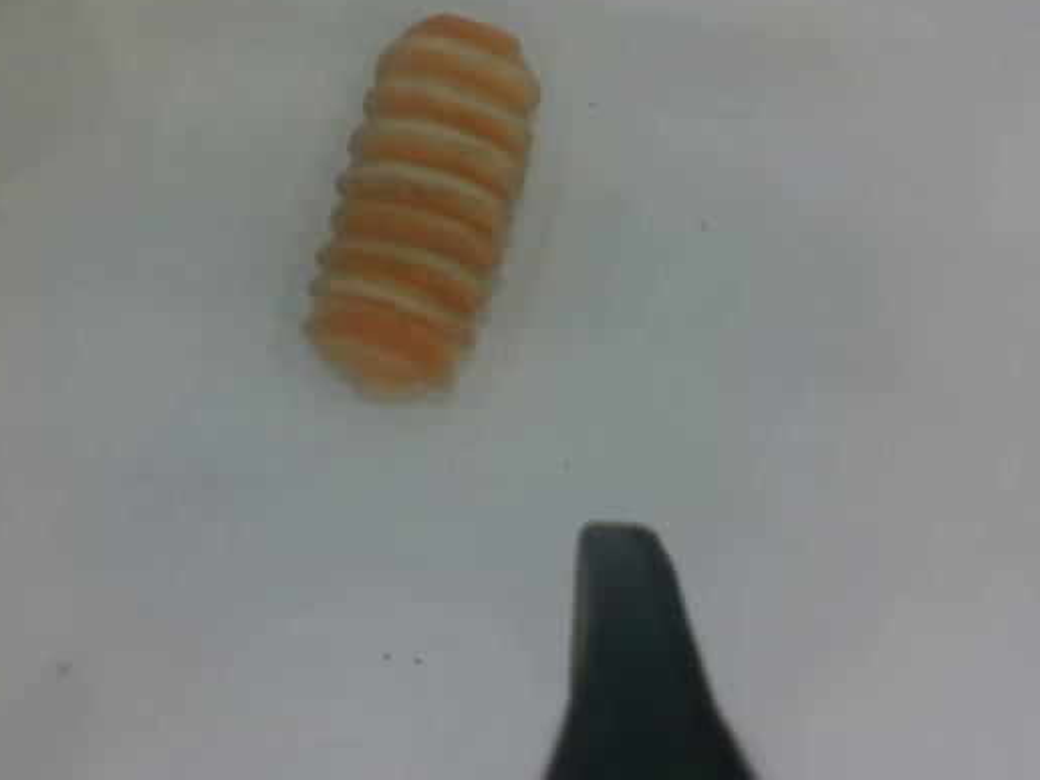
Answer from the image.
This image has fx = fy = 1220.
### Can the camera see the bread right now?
Yep.

